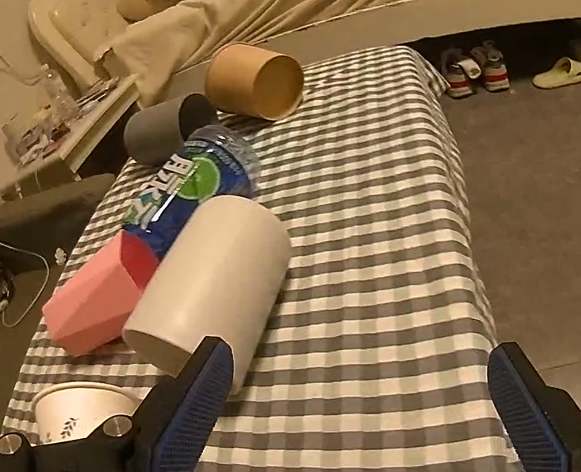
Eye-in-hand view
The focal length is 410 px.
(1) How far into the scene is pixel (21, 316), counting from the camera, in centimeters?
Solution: 78.3 centimeters
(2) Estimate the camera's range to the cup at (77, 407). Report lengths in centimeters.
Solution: 17.9 centimeters
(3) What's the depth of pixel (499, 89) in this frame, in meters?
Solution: 1.186 meters
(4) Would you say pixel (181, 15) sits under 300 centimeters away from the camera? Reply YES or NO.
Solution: YES
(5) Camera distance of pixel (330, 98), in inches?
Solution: 16.7 inches
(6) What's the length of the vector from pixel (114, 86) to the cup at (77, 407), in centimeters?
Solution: 127.5 centimeters
